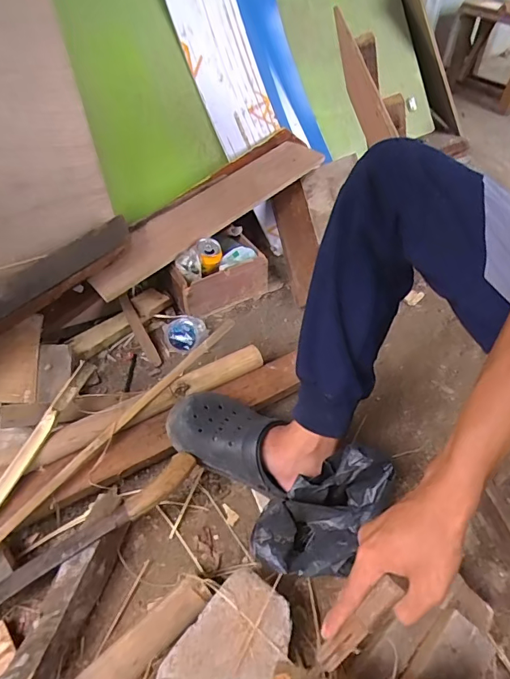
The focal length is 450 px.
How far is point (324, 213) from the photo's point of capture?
1.048m

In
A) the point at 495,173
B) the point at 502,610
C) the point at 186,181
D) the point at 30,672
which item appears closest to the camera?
the point at 30,672

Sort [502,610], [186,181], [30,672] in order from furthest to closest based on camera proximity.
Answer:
1. [186,181]
2. [502,610]
3. [30,672]

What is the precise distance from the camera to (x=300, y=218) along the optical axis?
3.515 ft

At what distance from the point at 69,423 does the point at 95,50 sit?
570 millimetres

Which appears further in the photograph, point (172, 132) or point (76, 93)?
point (172, 132)

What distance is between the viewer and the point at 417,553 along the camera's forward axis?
1.165ft

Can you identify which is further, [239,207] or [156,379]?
[239,207]

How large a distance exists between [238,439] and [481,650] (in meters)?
0.387

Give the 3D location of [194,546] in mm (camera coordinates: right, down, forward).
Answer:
(-89, 307, 661)

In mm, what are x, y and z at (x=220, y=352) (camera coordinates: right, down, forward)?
(-71, 27, 918)

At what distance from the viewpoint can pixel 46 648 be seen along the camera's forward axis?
20.66 inches

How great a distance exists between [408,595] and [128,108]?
914mm

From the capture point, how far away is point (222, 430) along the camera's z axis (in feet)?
2.193

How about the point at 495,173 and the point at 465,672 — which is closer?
the point at 465,672

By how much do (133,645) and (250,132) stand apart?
1099 mm

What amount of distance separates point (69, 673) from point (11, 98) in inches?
32.62

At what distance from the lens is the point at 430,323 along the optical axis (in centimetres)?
100.4

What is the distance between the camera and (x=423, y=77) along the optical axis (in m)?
2.021

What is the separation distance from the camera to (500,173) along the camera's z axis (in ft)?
5.058

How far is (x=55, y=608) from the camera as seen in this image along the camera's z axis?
55.3 centimetres

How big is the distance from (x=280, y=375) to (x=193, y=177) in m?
0.743

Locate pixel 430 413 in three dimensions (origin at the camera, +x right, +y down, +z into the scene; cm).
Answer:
(32.5, 13.7, 82.6)
